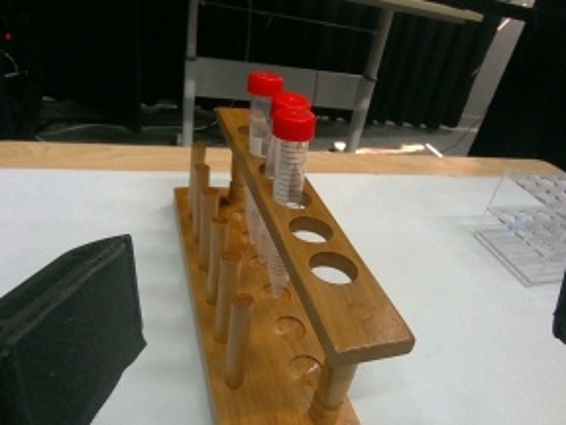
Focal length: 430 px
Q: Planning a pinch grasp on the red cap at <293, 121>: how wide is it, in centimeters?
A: The red cap at <293, 121>: about 2.0cm.
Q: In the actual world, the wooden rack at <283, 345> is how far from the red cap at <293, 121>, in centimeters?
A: That's roughly 12.3cm.
